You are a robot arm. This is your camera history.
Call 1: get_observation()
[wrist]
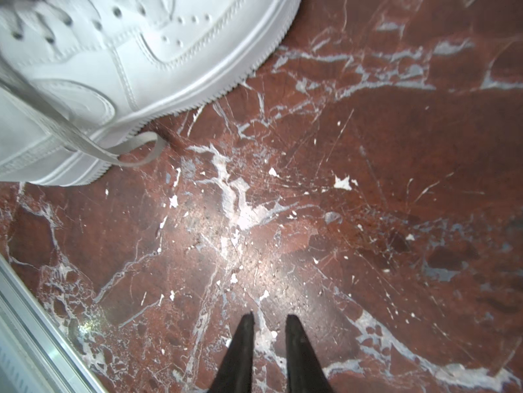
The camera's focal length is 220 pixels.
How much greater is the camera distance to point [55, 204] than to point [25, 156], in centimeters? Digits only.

11

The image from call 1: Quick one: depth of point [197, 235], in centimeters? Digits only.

19

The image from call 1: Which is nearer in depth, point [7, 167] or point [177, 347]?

point [7, 167]

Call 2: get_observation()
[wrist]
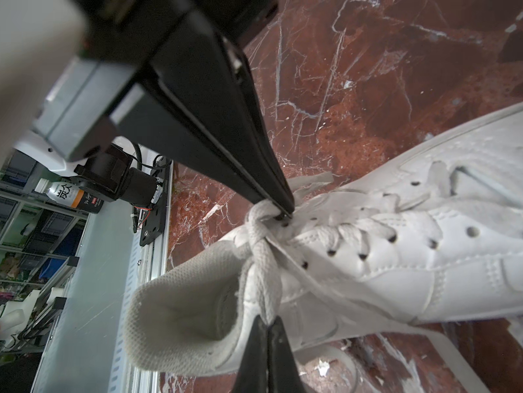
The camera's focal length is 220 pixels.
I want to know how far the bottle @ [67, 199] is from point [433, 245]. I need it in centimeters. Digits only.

91

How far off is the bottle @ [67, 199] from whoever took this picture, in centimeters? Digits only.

70

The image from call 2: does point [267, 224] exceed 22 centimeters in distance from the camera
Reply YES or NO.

NO

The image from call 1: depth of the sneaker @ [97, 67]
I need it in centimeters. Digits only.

13

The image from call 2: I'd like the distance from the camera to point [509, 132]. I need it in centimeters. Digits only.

9

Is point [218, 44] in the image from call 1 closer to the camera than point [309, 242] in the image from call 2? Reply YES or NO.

NO

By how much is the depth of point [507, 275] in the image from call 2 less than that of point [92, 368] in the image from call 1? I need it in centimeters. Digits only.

17

